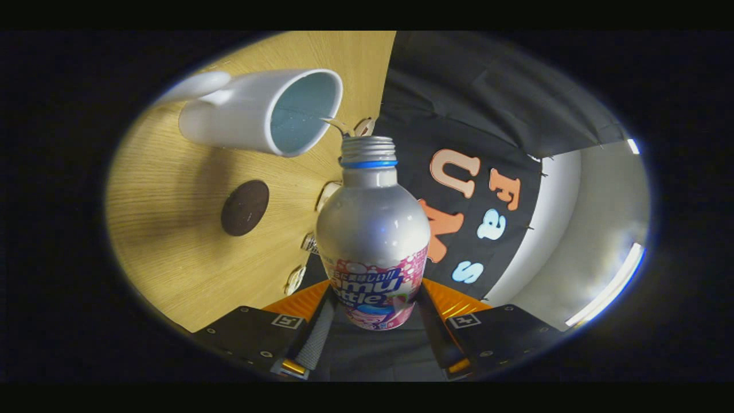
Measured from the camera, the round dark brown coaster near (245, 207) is 22 centimetres away.
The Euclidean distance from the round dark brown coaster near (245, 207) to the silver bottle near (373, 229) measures 22 centimetres.
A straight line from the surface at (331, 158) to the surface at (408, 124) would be 47 centimetres long.
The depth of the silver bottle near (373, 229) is 9 centimetres.
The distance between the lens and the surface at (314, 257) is 85 centimetres.
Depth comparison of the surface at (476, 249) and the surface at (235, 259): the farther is the surface at (476, 249).
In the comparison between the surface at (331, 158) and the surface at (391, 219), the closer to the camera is the surface at (391, 219).
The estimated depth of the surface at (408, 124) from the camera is 75 centimetres.
